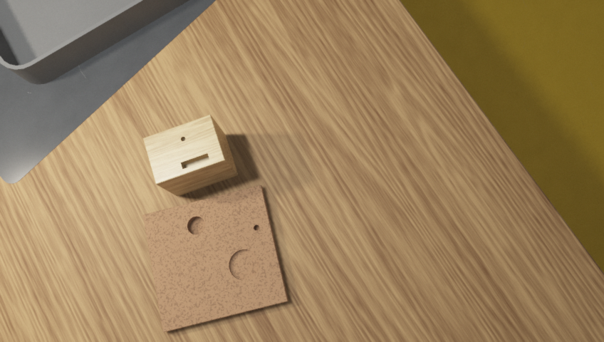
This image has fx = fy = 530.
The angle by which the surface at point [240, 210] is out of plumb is 90 degrees.
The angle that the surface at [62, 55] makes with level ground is 90 degrees.
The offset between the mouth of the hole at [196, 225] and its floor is 1 centimetre.
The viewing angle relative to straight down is 13 degrees.
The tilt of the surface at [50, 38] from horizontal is 0 degrees.
